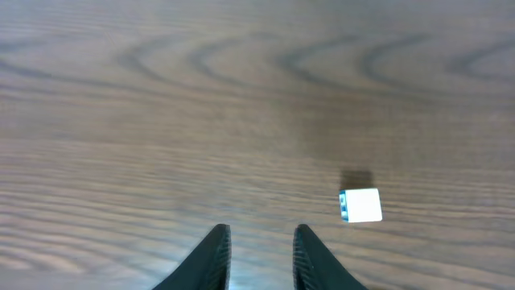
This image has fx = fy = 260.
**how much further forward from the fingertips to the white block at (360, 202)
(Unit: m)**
around 0.129 metres

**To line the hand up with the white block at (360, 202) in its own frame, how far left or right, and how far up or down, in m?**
0.097 metres to the right, then 0.087 metres down

